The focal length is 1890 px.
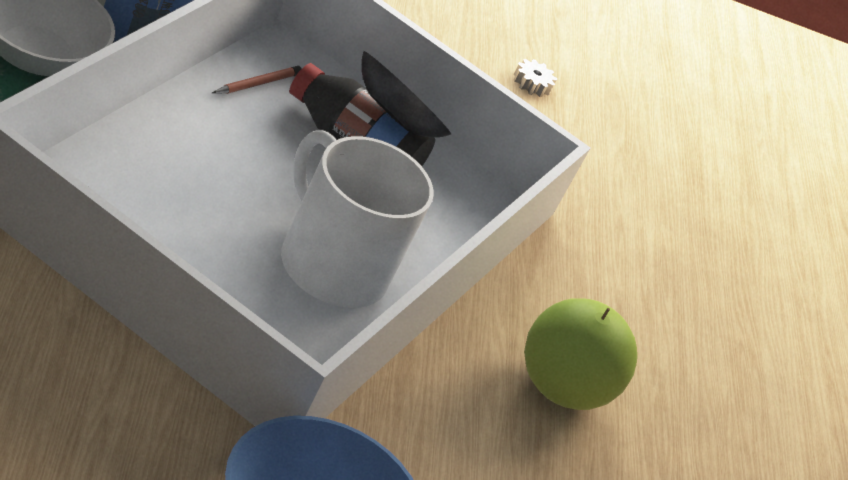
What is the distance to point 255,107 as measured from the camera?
152.2 centimetres

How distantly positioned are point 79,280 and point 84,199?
0.217ft

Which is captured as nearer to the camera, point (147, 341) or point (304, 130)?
point (147, 341)

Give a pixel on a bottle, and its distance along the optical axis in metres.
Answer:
[353, 112], 1.495 metres

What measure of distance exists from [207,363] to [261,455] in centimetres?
8.3

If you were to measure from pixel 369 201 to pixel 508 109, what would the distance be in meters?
0.179

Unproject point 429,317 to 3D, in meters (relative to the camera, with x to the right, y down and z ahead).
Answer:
(0.004, 0.057, 1.395)

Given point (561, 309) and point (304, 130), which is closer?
point (561, 309)

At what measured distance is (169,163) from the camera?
143.2 centimetres

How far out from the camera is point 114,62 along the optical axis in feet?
4.582

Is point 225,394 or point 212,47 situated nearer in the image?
point 225,394

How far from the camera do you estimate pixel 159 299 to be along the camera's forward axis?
126.8 centimetres

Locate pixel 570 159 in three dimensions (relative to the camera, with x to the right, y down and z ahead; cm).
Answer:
(11.6, -6.4, 150.5)

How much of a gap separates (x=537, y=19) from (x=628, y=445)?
533mm

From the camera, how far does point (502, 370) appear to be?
140.8 cm

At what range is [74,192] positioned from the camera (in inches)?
49.87

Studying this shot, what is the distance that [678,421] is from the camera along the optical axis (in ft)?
4.728

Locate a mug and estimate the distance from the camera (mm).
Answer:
(349,234), 1343 mm

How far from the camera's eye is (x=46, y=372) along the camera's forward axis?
1.238 m
